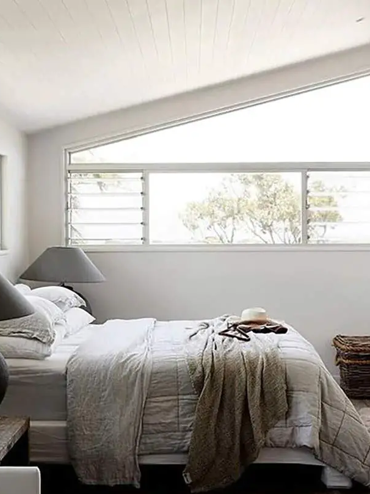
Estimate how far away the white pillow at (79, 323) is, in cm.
498.4
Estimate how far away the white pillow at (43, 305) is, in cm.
436.3
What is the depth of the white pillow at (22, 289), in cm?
495.1
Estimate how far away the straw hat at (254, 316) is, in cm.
477.3
